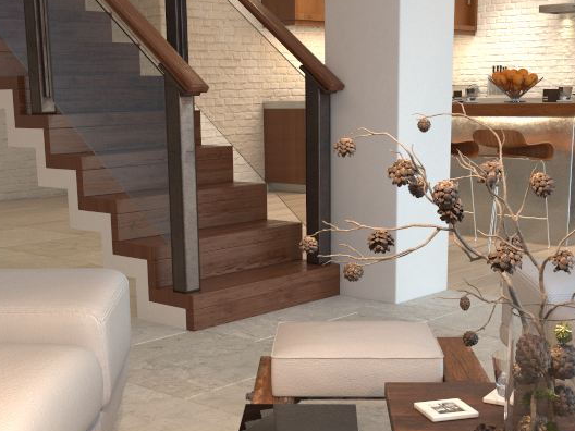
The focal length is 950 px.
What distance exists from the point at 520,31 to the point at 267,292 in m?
8.16

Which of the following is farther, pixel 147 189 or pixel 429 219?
pixel 429 219

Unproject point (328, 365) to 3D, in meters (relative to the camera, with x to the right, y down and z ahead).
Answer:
(0.10, 0.35, 2.20)

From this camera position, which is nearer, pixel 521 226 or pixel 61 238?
pixel 521 226

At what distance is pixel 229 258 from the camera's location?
180 inches

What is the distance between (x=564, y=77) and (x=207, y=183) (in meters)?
7.31

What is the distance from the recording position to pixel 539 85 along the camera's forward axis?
11518mm

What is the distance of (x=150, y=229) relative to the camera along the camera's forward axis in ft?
14.8

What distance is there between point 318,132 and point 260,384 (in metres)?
2.52

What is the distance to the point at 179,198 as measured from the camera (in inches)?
160

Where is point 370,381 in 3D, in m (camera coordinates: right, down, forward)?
(0.19, 0.39, 2.19)

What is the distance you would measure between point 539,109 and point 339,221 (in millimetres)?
1773

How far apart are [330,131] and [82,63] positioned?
123 cm

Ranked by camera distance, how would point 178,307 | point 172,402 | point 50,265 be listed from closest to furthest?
point 172,402 → point 178,307 → point 50,265

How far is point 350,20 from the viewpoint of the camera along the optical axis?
4616mm

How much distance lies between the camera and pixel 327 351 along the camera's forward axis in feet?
7.28

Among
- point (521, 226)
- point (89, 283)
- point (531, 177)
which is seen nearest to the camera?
point (531, 177)

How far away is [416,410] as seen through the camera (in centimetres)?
185

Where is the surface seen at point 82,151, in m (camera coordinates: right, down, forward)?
(-1.03, -0.31, 4.80)

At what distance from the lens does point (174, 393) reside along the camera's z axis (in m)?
3.22

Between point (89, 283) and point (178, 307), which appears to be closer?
point (89, 283)

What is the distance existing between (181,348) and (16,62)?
2084 mm

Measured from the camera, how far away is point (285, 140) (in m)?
4.89
